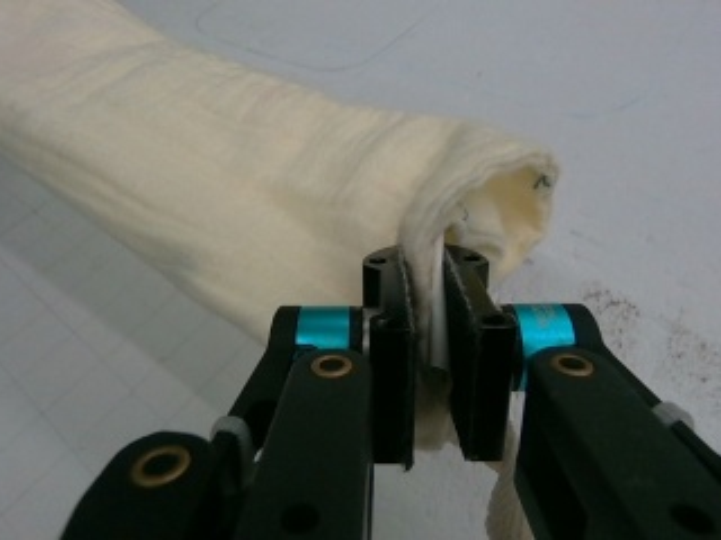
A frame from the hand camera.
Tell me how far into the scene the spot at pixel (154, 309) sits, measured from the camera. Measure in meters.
About 0.185 m.

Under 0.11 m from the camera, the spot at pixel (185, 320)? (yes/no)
No.

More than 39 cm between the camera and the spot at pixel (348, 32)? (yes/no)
No.

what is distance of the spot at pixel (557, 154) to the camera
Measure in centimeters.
About 20.8 cm.

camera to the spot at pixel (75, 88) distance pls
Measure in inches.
About 6.3 in.

